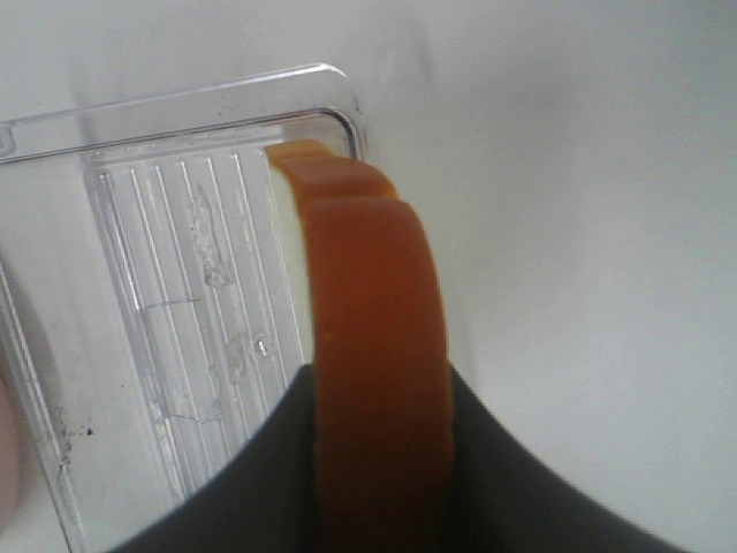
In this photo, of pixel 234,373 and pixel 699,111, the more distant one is pixel 234,373.
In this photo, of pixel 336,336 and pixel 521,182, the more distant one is pixel 521,182.
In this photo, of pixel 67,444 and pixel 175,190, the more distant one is pixel 67,444.
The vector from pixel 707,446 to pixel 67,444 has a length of 270 mm.
